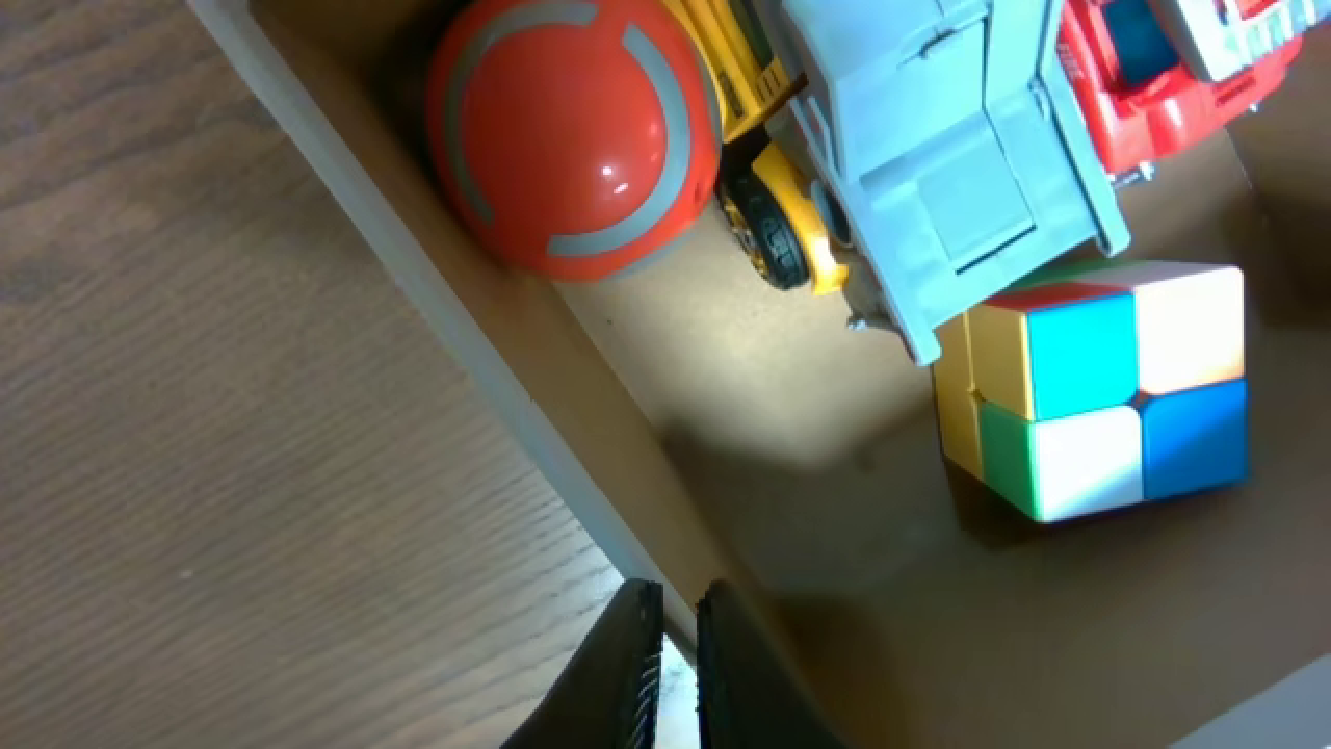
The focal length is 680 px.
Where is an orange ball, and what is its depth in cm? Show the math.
Pixel: (572, 134)
Endpoints: (429, 140), (718, 140)
Size in pixels = 718 − 429 = 289 px
Real size ≈ 4.9 cm
Distance = focal length × real size ÷ size in pixels = 680 × 4.9 ÷ 289 = 11.5 cm
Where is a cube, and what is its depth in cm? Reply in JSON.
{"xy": [1092, 385], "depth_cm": 14.4}
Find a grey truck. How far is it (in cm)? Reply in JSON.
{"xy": [947, 167], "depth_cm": 11.9}
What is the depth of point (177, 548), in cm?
19.4
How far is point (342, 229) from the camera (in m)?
0.18
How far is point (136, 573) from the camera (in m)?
0.19
